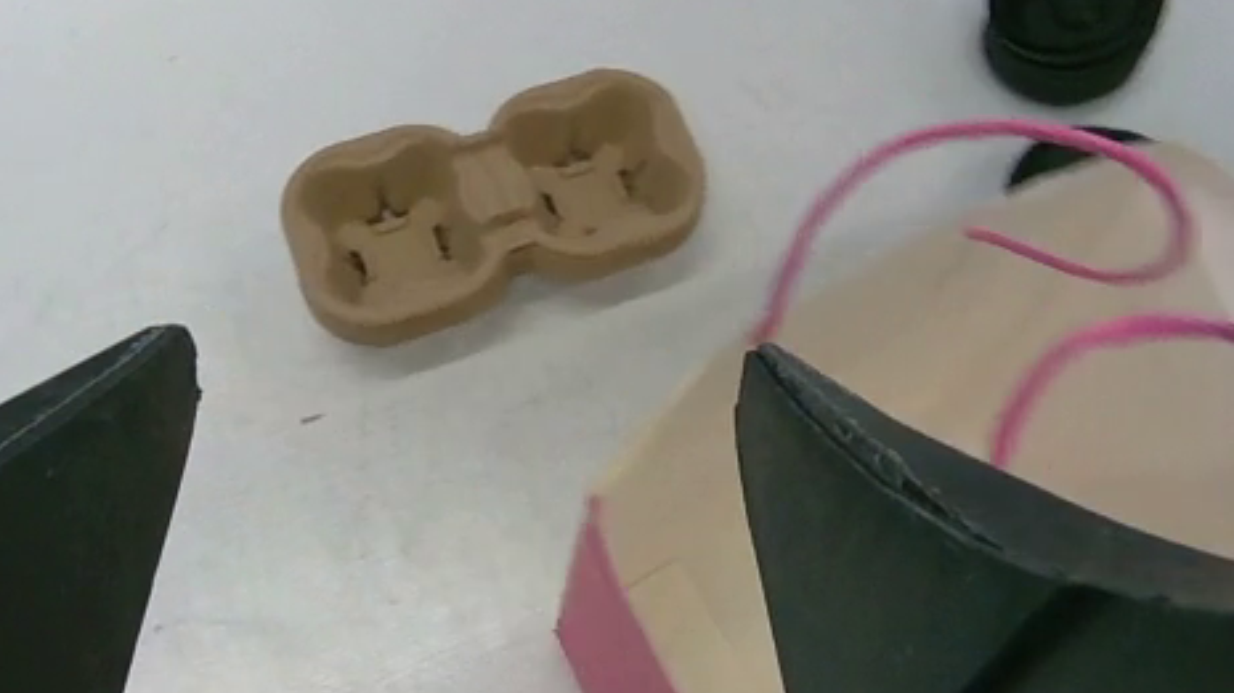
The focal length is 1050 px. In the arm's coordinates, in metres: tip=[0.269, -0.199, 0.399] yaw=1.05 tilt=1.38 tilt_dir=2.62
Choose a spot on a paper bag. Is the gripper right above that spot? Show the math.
Paper bag: pixel (1153, 436)
Where the gripper would land: (490, 668)
Offset right in the picture: about 0.175 m
Offset up in the picture: about 0.029 m
Picture right, in the arm's axes = (cos(yaw), sin(yaw)) = (cos(1.05), sin(1.05)) = (0.498, 0.867)
Picture up, in the arm's axes = (-sin(yaw), cos(yaw)) = (-0.867, 0.498)
Move = offset right * picture right + offset up * picture up = 0.175 * (0.498, 0.867) + 0.029 * (-0.867, 0.498) = (0.062, 0.166) m
Goal = tip + move = (0.269, -0.199) + (0.062, 0.166) = (0.331, -0.033) m
Distance to move = sqrt(0.062^2 + 0.166^2) = 0.177 m
Lined up (within 0.02 m)? 0.177 >= 0.02, so no
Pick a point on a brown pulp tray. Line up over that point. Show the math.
Brown pulp tray: pixel (410, 224)
Where the gripper would land: (490, 668)
Offset right in the picture: about -0.048 m
Offset up in the picture: about 0.222 m
Picture right, in the arm's axes = (cos(yaw), sin(yaw)) = (cos(1.05), sin(1.05)) = (0.498, 0.867)
Picture up, in the arm's axes = (-sin(yaw), cos(yaw)) = (-0.867, 0.498)
Move = offset right * picture right + offset up * picture up = -0.048 * (0.498, 0.867) + 0.222 * (-0.867, 0.498) = (-0.216, 0.069) m
Goal = tip + move = (0.269, -0.199) + (-0.216, 0.069) = (0.053, -0.130) m
Distance to move = sqrt((-0.216)^2 + 0.069^2) = 0.227 m
Lined up to begin with (within 0.02 m)? 0.227 >= 0.02, so no
